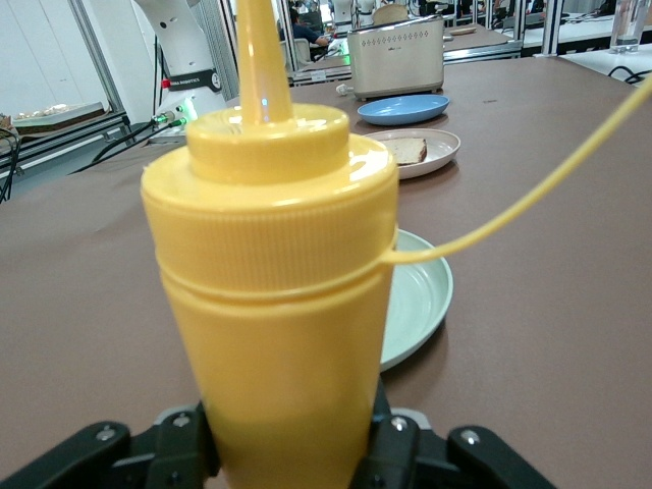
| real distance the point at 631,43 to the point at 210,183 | 1.522 m |
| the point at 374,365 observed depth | 0.102 m |
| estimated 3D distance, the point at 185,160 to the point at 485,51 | 2.052 m |
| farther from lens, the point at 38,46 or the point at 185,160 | the point at 38,46 |
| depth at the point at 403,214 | 0.448 m |
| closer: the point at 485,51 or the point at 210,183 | the point at 210,183 |
